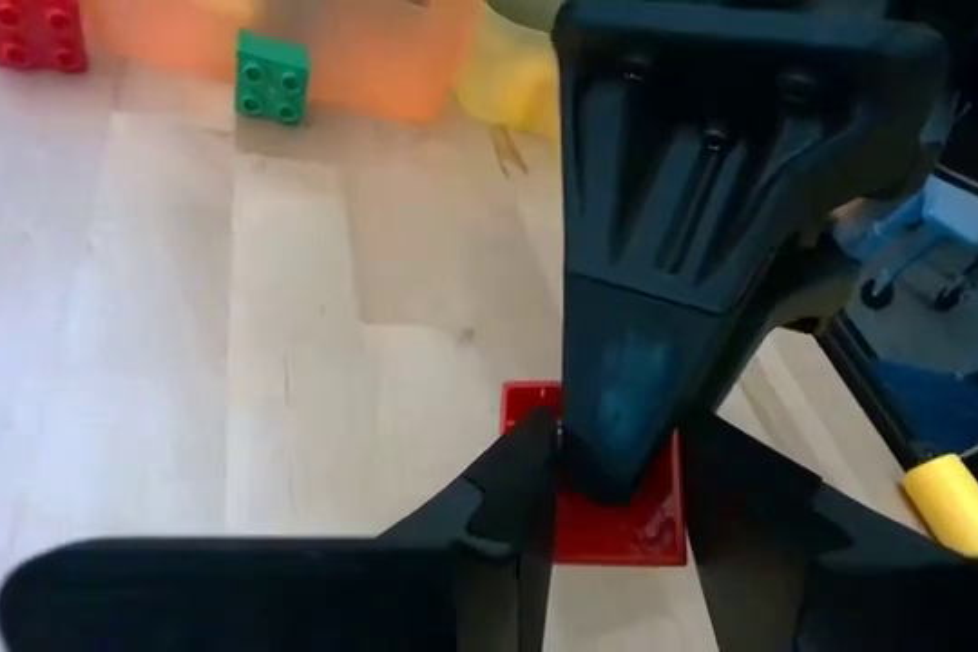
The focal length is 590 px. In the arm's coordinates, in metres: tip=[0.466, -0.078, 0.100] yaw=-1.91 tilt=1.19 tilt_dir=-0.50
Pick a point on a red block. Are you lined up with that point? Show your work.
Red block: at (596, 511)
Spot straight below the gripper: (602, 434)
Error right in the picture ~ -0.003 m
Error up in the picture ~ -0.017 m
Picture right, in the arm's axes = (cos(yaw), sin(yaw)) = (cos(-1.91), sin(-1.91)) = (-0.333, -0.943)
Picture up, in the arm's axes = (-sin(yaw), cos(yaw)) = (0.943, -0.333)
Move = error right * picture right + error up * picture up = -0.003 * (-0.333, -0.943) + (-0.017) * (0.943, -0.333) = (-0.015, 0.008) m
New position = tip + move = (0.466, -0.078) + (-0.015, 0.008) = (0.451, -0.070) m
Distance to move = sqrt((-0.015)**2 + 0.008**2) = 0.017 m
Lined up (within 0.02 m)? 0.017 < 0.02, so yes
